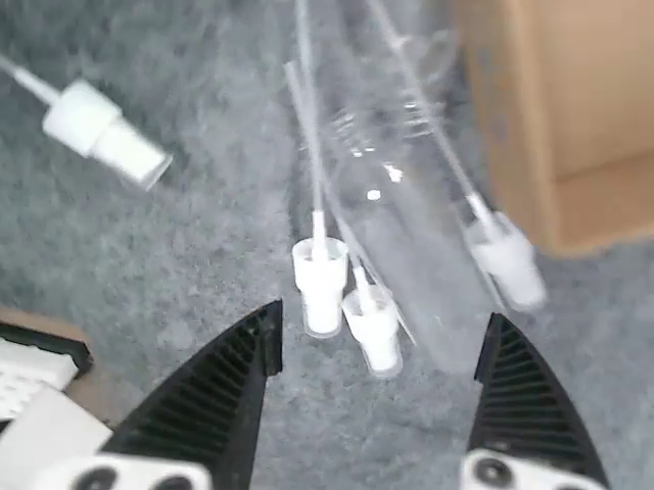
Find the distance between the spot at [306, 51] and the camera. around 7.0 inches
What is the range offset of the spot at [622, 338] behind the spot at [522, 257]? around 1.6 inches
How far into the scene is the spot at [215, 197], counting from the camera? around 7.9 inches
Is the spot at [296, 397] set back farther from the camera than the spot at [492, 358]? yes
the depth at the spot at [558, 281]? around 8.7 inches
